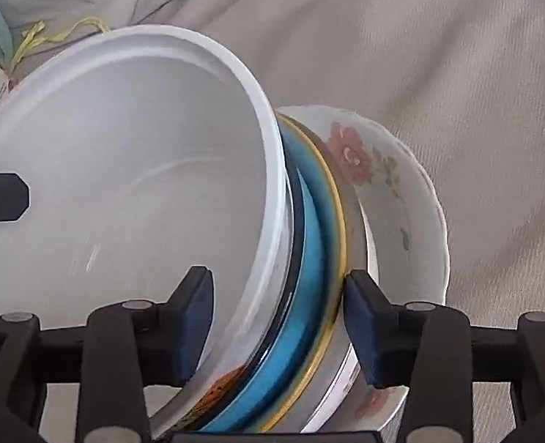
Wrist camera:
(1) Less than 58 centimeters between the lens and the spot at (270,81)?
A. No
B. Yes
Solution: B
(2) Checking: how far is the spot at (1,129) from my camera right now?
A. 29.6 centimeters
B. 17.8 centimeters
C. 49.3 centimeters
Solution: B
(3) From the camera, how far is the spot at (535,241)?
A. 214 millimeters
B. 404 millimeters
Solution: A
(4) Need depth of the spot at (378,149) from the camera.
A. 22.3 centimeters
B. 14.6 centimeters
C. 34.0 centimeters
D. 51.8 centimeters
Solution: A
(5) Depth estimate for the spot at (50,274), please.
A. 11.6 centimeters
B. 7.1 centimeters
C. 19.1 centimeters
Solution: C
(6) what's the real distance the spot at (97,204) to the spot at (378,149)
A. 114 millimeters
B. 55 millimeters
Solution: A
